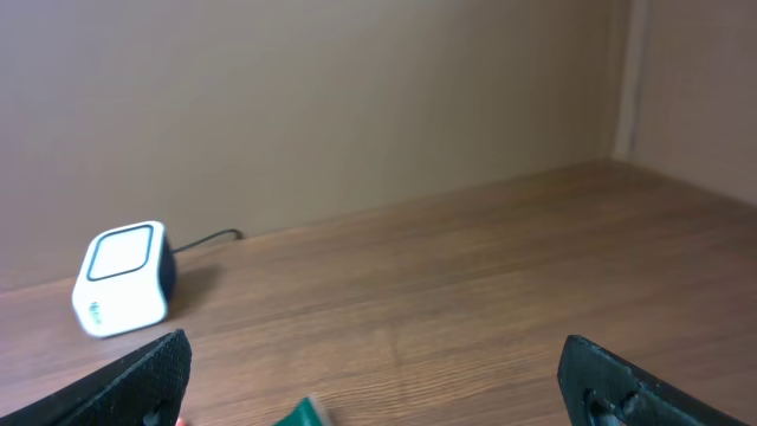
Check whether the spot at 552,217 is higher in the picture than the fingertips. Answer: Yes.
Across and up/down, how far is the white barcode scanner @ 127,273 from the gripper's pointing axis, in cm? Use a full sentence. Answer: Aligning the claw with the white barcode scanner @ 127,273 in the tool frame takes 28.4 cm to the left and 17.3 cm down.
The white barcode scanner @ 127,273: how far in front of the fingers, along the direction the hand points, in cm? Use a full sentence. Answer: The fingertips would come level with the white barcode scanner @ 127,273 after a forward move of 29.1 cm.
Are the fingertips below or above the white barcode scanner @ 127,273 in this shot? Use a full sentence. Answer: In the shot, the fingertips are below the white barcode scanner @ 127,273.
